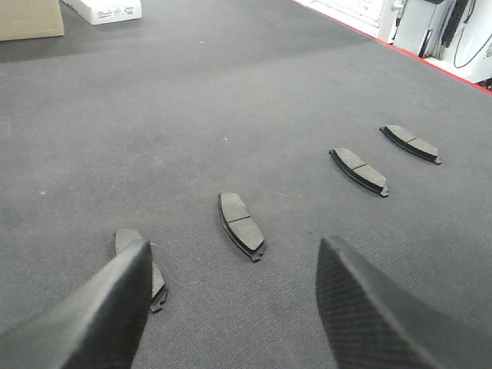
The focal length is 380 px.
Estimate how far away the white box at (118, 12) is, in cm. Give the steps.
True span ≈ 16.0 cm
Opposite edges: (78, 12), (141, 12)
Span in pixels = 141 − 78 = 63 px
Depth = focal length × true span ÷ span in pixels = 380 × 16.0 ÷ 63 = 96.5 cm
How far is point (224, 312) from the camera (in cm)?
38.6
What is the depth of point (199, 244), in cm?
45.0
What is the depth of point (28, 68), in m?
0.763
